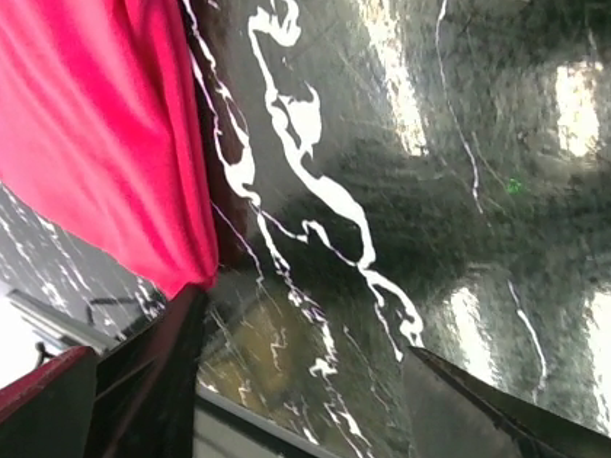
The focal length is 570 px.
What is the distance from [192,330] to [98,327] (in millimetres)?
316

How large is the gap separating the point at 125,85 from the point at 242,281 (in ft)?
0.363

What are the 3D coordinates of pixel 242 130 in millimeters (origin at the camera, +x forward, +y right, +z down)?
(200, -22, -34)

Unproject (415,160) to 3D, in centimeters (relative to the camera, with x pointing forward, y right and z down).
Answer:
(15.8, 2.9, -1.8)

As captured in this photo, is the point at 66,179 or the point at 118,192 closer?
the point at 118,192

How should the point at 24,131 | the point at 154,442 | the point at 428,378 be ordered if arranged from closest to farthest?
the point at 428,378 < the point at 154,442 < the point at 24,131

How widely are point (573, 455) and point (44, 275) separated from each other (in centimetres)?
56.1

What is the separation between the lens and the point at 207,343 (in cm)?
34.8

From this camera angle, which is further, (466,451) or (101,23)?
(101,23)

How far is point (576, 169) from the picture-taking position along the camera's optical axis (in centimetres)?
13.0

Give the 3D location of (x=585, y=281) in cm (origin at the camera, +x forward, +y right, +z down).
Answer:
(14.5, 6.8, 1.3)

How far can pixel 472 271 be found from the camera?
0.167 meters

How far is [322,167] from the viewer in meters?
0.184

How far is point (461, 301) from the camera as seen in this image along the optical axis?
17.7 centimetres

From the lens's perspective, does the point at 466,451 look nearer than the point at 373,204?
Yes

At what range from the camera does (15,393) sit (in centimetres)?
10.1

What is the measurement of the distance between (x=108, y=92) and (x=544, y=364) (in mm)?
165

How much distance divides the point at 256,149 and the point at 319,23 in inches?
2.27

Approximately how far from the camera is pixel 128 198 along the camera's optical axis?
0.239 m

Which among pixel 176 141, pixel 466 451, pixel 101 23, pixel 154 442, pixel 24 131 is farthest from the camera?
pixel 24 131

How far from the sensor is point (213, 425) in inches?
17.77

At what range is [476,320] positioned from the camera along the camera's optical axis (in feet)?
0.583

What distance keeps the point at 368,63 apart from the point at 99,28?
0.087 m
